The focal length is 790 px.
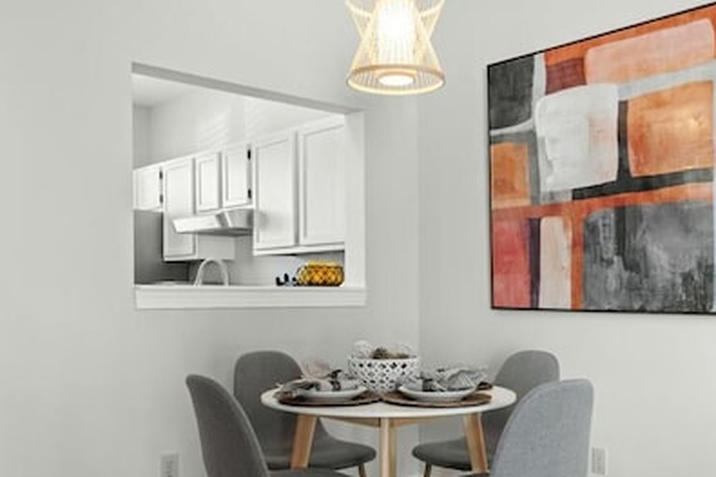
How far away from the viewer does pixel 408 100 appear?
4197 mm

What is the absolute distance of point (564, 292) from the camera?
3425mm

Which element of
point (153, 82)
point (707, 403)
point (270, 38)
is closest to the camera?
point (707, 403)

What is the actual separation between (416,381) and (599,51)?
1718 mm

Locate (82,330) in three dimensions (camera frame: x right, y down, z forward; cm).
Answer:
(-104, 36, 307)

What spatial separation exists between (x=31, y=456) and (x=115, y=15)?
171 centimetres

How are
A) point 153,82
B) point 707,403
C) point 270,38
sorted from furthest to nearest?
point 153,82, point 270,38, point 707,403

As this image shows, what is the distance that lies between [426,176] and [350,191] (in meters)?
0.41

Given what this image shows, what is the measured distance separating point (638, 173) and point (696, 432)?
3.45ft

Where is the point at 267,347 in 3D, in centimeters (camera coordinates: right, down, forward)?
(-41, 50, 363)

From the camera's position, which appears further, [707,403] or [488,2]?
[488,2]

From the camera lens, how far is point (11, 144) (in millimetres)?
2954

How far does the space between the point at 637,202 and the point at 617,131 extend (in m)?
0.31

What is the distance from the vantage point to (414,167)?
166 inches

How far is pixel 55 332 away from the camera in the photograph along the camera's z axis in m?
3.00

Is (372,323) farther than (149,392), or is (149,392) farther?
(372,323)

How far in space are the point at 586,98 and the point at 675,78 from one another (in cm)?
41

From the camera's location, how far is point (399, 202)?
13.6 ft

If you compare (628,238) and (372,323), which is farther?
(372,323)

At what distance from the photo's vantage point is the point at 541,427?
200cm

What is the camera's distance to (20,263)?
294 cm

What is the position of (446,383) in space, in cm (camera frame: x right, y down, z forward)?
(27, 45, 240)

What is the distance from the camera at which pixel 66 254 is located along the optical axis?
305 centimetres
